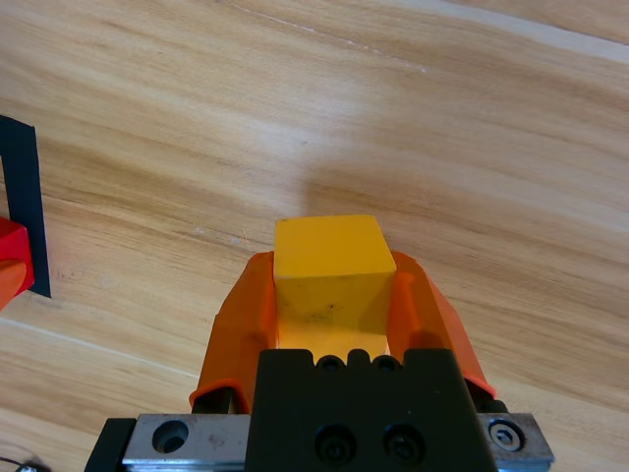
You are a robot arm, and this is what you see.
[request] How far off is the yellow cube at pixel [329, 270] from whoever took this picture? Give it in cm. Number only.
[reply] 12.7
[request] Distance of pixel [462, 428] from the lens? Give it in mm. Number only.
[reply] 67
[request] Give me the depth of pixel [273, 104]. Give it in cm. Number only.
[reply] 16.1
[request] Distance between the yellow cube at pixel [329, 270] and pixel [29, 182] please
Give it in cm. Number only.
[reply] 17.0
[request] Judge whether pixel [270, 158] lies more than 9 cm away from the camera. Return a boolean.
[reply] True
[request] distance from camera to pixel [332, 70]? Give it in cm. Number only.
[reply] 15.2
